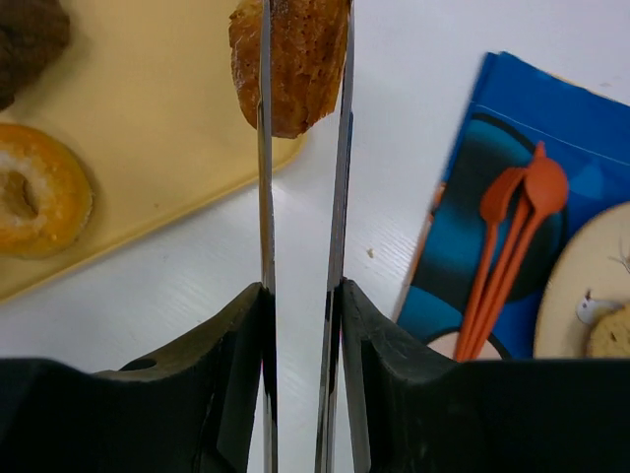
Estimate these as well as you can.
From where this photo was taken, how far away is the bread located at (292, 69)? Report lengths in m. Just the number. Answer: 0.156
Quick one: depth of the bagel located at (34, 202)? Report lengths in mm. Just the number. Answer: 278
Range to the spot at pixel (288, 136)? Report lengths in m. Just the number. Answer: 0.169
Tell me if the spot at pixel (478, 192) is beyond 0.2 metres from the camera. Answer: Yes.
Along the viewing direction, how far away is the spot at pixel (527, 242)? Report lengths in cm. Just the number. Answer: 29.8
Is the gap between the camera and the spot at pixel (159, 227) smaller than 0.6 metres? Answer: Yes.
